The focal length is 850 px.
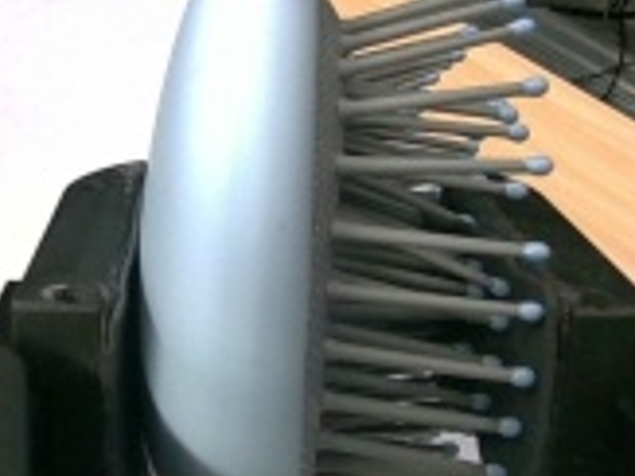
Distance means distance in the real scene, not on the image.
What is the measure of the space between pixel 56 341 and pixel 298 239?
2.3cm

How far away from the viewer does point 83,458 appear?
75 millimetres

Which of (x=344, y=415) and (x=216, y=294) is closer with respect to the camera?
(x=216, y=294)

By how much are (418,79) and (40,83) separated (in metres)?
0.436

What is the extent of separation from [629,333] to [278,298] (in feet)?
0.101

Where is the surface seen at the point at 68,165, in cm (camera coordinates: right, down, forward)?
(-14.1, -4.0, 46.2)

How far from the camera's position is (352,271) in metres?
0.095

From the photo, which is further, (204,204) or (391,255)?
(391,255)

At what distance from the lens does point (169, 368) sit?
3.00 inches

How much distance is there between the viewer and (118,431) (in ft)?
0.254

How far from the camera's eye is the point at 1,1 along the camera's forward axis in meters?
0.541

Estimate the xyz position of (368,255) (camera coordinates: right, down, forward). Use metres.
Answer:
(0.005, 0.002, 0.094)

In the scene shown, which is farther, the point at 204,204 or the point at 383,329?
the point at 383,329

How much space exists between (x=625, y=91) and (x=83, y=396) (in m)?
1.409

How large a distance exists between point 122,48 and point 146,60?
19 millimetres

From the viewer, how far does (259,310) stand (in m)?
0.074

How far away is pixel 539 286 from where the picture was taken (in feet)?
0.270

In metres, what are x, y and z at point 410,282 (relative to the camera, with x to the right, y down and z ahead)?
(0.010, 0.005, 0.094)

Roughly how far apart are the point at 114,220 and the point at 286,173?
0.077ft

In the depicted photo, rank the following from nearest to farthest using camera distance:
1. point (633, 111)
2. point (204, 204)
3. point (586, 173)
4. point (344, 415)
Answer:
1. point (204, 204)
2. point (344, 415)
3. point (586, 173)
4. point (633, 111)

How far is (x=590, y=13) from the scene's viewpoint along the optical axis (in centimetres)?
146.8

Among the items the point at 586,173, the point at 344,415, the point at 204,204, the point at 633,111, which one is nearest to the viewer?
the point at 204,204

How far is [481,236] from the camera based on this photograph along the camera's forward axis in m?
0.096
